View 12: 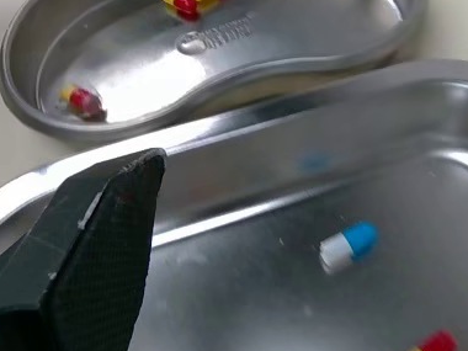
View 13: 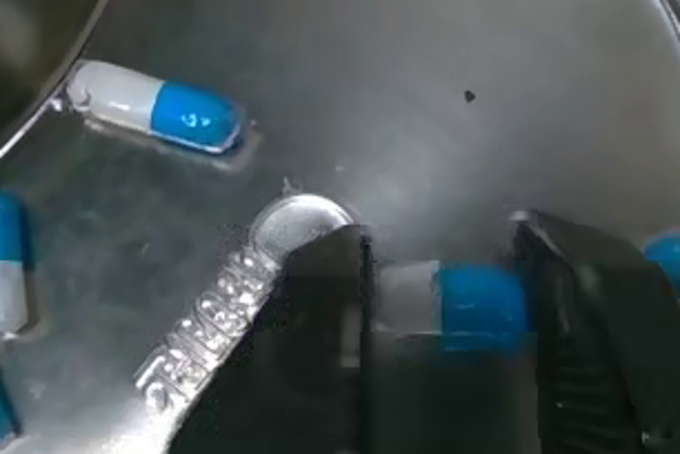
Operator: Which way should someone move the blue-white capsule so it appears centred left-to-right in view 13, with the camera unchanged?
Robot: Right.
